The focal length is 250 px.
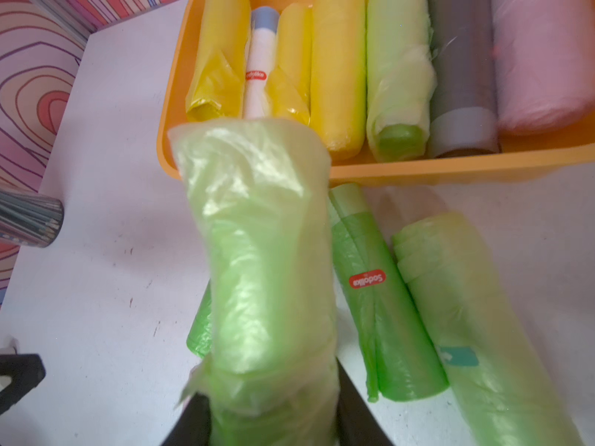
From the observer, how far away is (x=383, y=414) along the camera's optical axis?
203 mm

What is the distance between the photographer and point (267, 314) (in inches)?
2.53

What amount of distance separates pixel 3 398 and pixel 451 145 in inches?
12.79

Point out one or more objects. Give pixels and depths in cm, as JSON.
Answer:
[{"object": "orange-yellow storage box", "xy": [430, 168], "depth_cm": 16.3}]

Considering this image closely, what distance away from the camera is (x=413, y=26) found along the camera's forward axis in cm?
20.9

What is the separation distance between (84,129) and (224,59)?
1.297ft

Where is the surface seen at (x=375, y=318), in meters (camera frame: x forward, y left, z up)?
(0.183, -0.054, -0.063)

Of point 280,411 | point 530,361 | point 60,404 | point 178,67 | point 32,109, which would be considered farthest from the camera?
point 32,109

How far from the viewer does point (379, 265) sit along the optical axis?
19.2 cm

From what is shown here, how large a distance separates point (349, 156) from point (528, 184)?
134 mm

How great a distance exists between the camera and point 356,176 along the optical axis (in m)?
0.177

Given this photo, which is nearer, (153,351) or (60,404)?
(153,351)

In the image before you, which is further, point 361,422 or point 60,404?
point 60,404

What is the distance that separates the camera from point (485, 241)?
0.209 m

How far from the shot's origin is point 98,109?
428 mm

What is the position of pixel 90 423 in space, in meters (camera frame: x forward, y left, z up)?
(0.286, 0.258, -0.234)

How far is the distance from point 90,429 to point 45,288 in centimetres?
22.4

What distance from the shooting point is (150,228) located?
32.3cm
